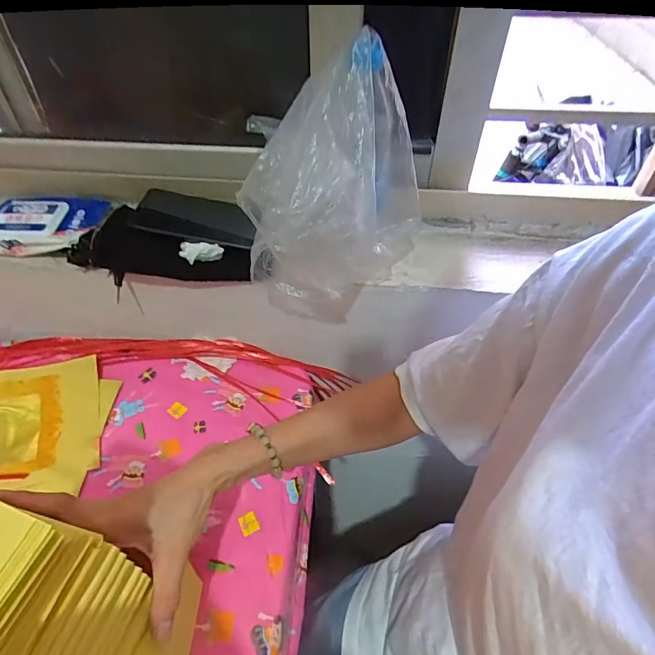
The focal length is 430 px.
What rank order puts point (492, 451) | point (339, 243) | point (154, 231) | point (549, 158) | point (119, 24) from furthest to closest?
point (549, 158), point (119, 24), point (154, 231), point (339, 243), point (492, 451)

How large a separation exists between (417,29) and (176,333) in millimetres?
451

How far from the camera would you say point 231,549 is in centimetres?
43.3

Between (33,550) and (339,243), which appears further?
(339,243)

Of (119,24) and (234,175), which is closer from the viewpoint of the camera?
(234,175)

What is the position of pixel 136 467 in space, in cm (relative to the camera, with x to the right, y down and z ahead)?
(-21.6, 15.9, 49.3)

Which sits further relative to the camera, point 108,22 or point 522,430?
point 108,22

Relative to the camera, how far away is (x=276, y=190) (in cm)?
37.0

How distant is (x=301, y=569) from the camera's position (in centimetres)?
46.3

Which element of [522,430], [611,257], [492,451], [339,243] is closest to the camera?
[611,257]

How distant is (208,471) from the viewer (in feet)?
1.23

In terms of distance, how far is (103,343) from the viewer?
599 millimetres

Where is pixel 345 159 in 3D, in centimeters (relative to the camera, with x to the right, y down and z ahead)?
(1.5, -14.4, 37.2)

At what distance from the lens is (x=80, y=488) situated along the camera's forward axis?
0.48 m

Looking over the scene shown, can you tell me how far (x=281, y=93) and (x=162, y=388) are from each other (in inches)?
14.82

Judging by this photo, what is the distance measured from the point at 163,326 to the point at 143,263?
0.12 meters

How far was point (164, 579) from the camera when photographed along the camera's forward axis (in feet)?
1.07

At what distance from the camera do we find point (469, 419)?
0.36 metres

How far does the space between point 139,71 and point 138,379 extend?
1.668 ft

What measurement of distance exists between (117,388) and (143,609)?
0.31 metres

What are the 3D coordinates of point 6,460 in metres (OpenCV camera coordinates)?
(-0.360, 0.150, 0.487)

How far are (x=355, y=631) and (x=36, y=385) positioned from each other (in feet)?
1.61

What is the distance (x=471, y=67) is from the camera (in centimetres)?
44.7
